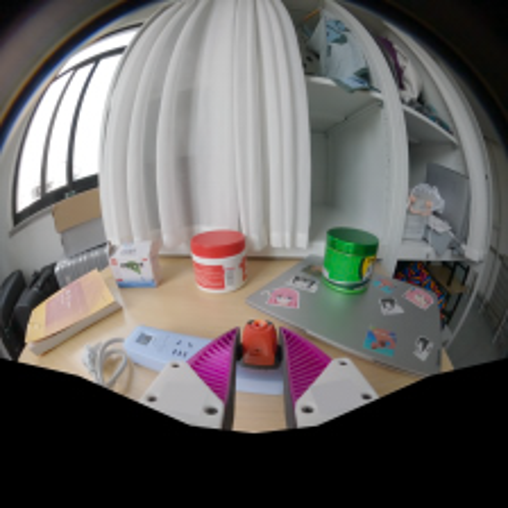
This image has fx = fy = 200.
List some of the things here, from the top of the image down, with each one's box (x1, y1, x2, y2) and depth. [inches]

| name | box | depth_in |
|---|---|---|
| green jar | [322, 227, 379, 293] | 11.0 |
| white jar with red lid | [190, 229, 247, 293] | 12.1 |
| small white box | [109, 240, 161, 288] | 12.9 |
| silver laptop | [247, 256, 442, 376] | 8.4 |
| anime figure | [268, 288, 299, 308] | 11.8 |
| blue power strip | [125, 327, 209, 372] | 7.0 |

